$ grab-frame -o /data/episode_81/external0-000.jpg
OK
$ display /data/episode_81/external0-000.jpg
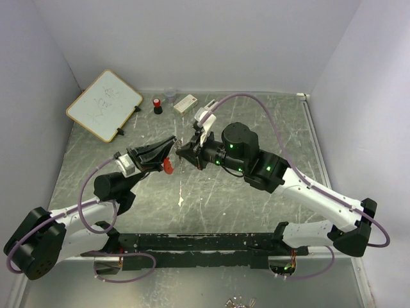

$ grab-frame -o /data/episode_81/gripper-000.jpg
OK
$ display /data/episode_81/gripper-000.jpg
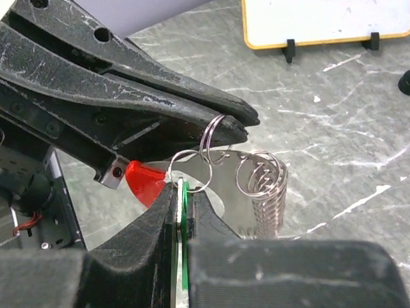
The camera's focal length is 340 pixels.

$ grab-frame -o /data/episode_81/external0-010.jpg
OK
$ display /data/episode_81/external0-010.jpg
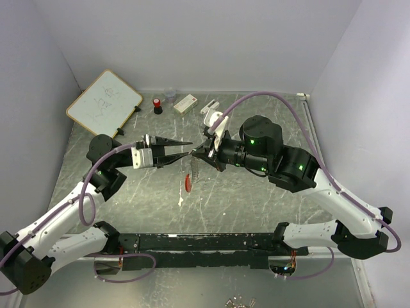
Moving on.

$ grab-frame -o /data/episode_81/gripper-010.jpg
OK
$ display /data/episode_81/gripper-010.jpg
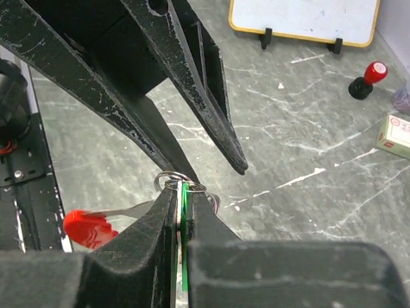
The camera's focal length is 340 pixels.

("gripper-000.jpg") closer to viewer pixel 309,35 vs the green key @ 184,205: the green key @ 184,205
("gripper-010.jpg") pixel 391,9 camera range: 28.4 in
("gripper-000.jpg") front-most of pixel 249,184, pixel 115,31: pixel 249,184
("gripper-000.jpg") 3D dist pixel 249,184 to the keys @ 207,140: 1.4 in
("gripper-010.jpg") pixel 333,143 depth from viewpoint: 24.4 in
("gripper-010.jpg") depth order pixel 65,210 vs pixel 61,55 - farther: pixel 65,210
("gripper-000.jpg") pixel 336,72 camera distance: 23.6 in
